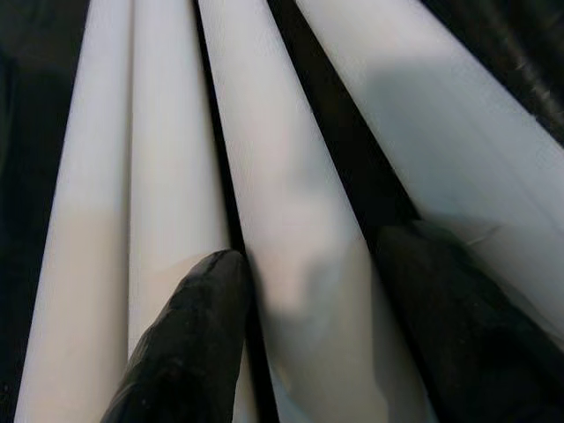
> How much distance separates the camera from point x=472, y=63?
Looks like 0.098 metres.
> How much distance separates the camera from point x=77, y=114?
Looks like 0.152 metres.
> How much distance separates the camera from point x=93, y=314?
Looks like 0.107 metres.
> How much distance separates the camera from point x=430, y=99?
Looks like 0.096 metres.
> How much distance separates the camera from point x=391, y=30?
Looks like 0.110 metres.
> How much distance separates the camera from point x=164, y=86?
Looks like 0.144 metres.
